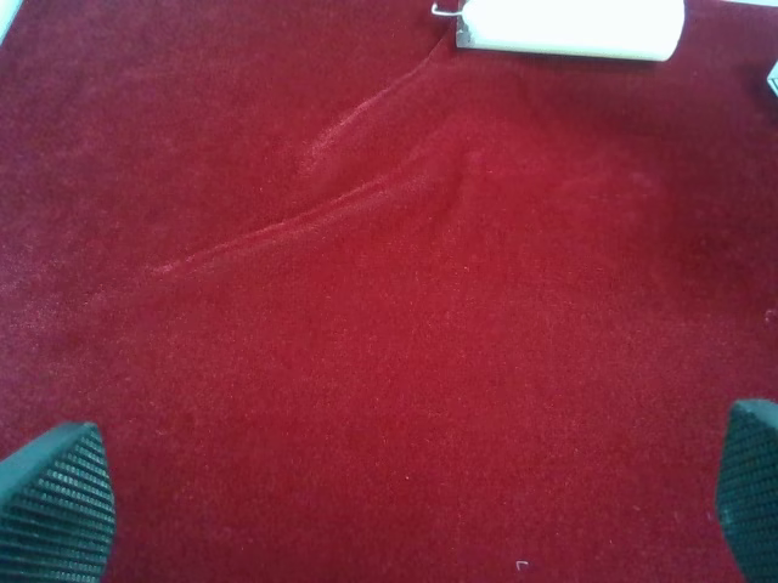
depth of the red cloth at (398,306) (mm) = 420
